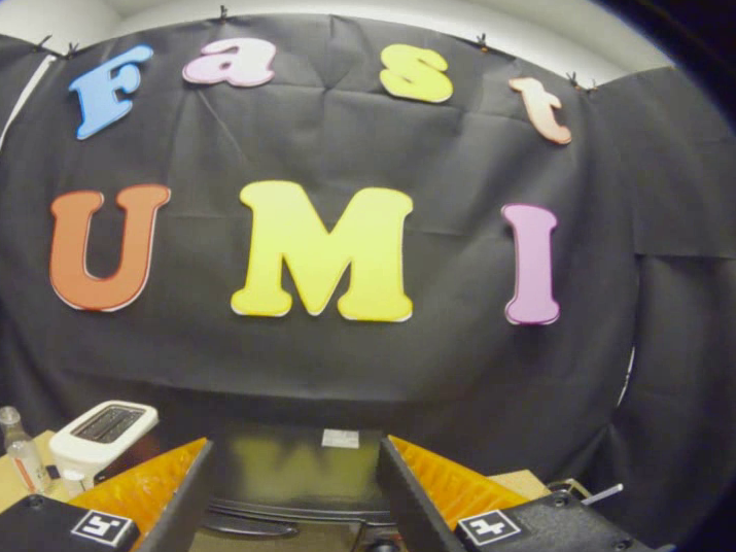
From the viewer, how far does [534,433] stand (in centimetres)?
65.7

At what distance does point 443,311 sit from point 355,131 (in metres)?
0.480

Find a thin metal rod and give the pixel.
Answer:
(600,495)

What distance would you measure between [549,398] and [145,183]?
1.090 meters

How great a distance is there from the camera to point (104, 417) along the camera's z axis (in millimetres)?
366

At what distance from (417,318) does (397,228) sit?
0.210 meters

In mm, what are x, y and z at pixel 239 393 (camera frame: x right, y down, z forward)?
(-239, 255, 556)

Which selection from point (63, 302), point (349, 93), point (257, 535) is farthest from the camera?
point (349, 93)

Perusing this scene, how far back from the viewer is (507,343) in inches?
26.11

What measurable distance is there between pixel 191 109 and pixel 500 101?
79.3cm

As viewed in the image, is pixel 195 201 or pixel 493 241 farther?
pixel 493 241

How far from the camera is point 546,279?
2.222 ft

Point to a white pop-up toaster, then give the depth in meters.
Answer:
(103, 436), 0.310 meters

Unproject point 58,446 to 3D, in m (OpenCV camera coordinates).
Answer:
(-0.411, 0.257, 0.234)

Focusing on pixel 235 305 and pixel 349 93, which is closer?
pixel 235 305

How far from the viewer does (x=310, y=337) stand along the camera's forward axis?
605 mm

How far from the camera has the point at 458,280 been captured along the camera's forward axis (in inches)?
26.33

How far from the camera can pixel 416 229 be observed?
675 mm

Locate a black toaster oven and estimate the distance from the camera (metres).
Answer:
(291,521), 0.208 metres

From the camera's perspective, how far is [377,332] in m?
0.629

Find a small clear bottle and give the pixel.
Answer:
(22, 453)
